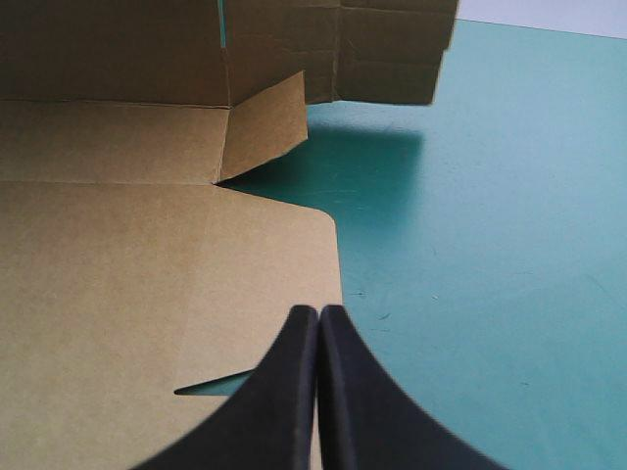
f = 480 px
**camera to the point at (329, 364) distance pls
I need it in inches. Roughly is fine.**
The depth is 4 in.

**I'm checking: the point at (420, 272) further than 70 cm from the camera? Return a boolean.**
false

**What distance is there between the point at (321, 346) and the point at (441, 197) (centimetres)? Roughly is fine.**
Approximately 33 cm.

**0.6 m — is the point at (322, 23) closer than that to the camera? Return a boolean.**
true

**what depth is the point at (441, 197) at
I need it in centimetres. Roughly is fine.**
About 41 cm from the camera.

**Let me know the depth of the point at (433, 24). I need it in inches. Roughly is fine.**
Maybe 16 in.

